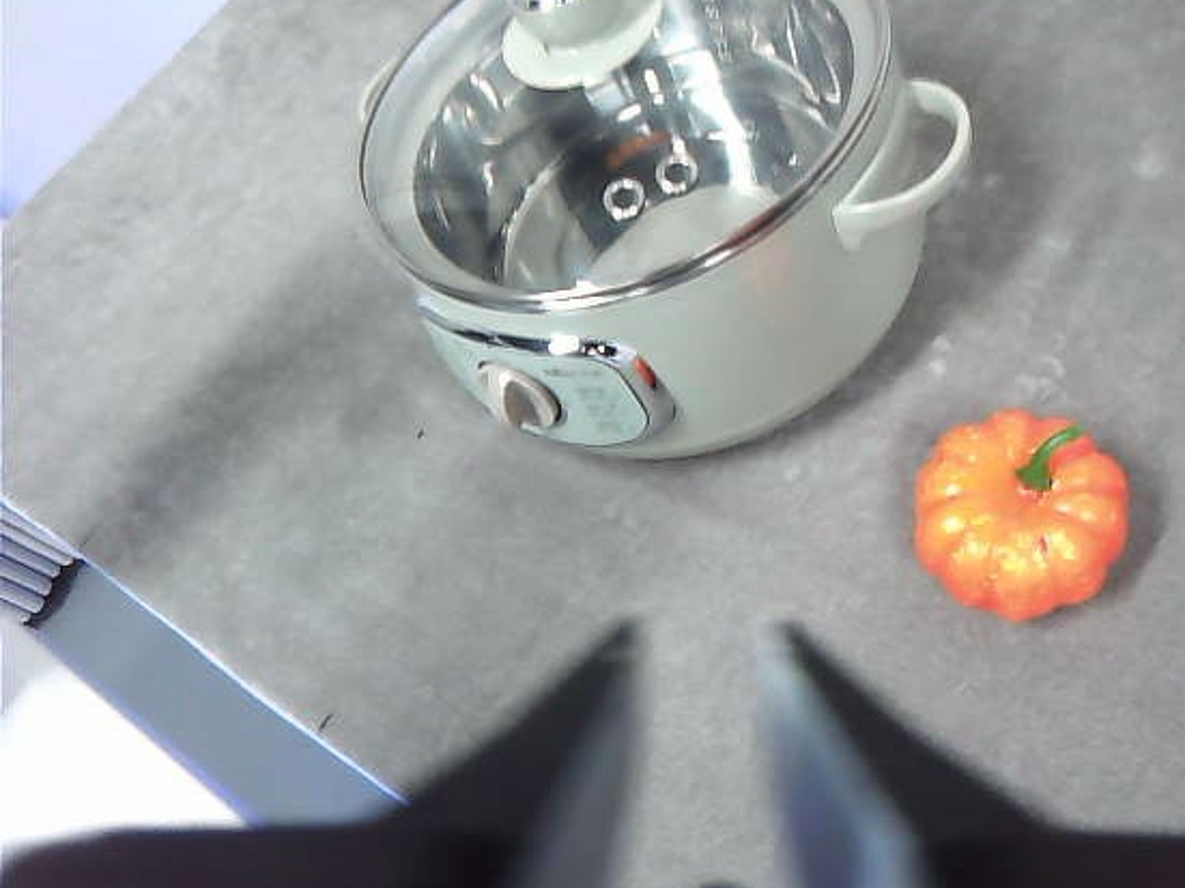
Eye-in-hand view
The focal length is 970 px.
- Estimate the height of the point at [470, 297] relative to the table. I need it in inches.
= 5.2
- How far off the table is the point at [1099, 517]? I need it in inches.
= 1.8
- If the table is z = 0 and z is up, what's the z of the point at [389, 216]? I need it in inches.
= 4.9
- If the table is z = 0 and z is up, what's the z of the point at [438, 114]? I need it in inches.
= 4.5
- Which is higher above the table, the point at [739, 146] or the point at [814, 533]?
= point at [739, 146]
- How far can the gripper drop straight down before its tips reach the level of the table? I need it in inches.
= 10.6
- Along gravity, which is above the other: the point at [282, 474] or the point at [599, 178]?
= point at [599, 178]
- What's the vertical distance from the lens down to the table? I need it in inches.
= 15.5
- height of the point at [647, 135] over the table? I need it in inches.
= 2.2
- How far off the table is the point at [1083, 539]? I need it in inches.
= 1.7
